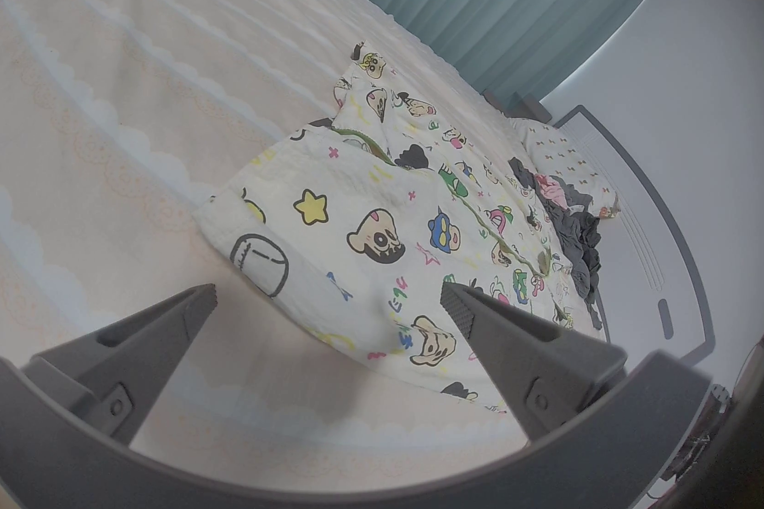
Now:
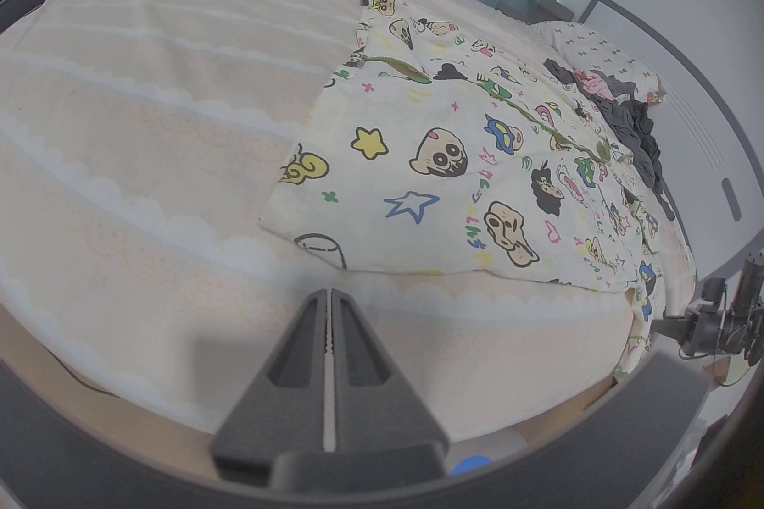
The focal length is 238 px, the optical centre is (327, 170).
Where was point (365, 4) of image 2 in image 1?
[355, 58]
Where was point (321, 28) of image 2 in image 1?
[296, 73]
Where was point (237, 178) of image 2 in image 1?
[125, 241]
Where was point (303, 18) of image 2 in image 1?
[283, 55]
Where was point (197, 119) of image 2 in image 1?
[112, 151]
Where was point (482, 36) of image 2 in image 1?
[457, 122]
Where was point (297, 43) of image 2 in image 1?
[262, 85]
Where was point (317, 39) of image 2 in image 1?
[286, 86]
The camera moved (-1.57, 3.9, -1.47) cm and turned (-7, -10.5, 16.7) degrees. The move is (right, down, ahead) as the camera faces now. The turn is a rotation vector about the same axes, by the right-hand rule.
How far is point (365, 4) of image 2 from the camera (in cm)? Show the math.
Match in image 1: (355, 58)
Lens distortion: too large to triangulate
Estimated depth ≈ 33.2 cm
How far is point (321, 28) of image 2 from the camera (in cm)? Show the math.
Match in image 1: (296, 73)
Lens distortion: too large to triangulate
Estimated depth ≈ 25.3 cm
